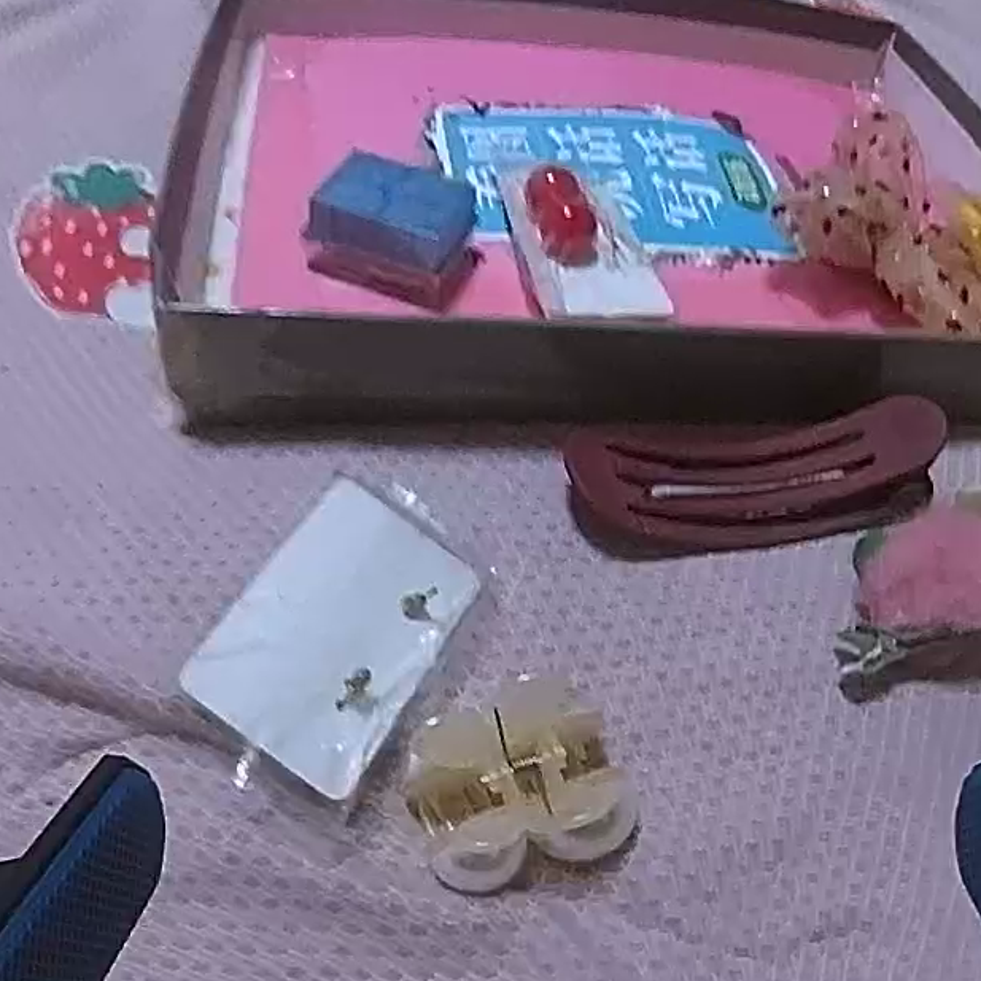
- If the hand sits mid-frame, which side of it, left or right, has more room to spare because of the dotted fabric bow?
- left
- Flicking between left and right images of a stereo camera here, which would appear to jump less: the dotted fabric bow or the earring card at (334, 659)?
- the dotted fabric bow
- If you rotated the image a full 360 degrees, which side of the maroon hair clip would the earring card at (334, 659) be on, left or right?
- left
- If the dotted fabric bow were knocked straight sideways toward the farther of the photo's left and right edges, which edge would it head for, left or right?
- left
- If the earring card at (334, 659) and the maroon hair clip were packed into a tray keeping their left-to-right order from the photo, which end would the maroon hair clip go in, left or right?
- right
